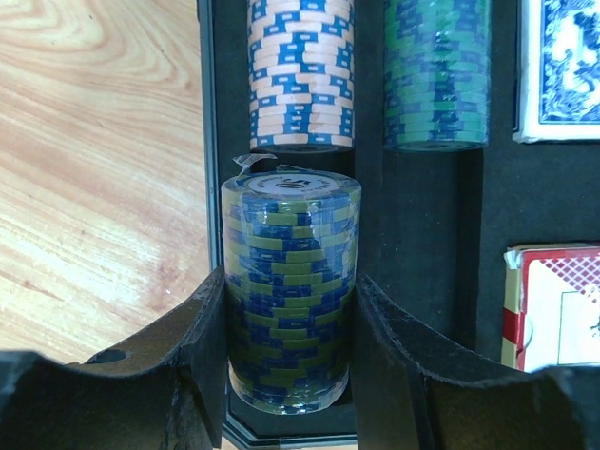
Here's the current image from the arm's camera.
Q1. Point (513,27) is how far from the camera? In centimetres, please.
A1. approximately 15.6 cm

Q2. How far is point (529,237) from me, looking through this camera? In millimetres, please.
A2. approximately 167 mm

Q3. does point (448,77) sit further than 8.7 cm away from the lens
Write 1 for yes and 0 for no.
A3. 1

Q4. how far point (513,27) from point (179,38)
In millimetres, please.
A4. approximately 146 mm

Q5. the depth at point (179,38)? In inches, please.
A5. approximately 7.8 in

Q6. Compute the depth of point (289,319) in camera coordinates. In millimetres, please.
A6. approximately 110 mm

